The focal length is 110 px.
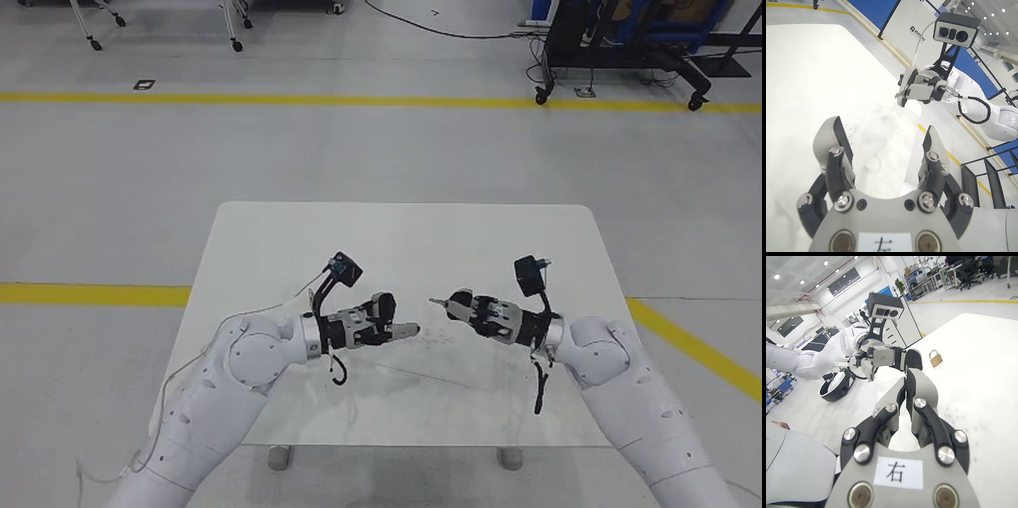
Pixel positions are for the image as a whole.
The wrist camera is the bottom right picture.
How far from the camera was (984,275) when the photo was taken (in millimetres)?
2871

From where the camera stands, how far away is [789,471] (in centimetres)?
28.7

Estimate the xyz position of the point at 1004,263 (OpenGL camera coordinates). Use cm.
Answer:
(245.5, 258.8, -183.5)

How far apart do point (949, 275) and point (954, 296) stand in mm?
1017

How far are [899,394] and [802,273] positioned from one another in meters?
6.29

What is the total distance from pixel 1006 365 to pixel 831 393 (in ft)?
8.84

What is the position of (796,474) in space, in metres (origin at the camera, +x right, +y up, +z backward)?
(-0.253, -0.244, -0.294)

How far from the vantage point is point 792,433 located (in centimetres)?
36.9

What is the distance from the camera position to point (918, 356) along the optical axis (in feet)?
0.63

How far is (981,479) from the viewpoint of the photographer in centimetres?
16.1

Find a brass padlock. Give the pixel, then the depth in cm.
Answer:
(935,358), 39.9 cm

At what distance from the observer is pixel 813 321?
571.5 cm

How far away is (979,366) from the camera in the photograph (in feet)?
0.98

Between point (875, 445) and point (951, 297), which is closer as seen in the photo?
point (875, 445)

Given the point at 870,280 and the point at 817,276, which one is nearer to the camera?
the point at 817,276

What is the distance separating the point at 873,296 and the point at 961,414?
0.30m

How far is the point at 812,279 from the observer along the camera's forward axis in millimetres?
4380

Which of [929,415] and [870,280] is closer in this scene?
[929,415]
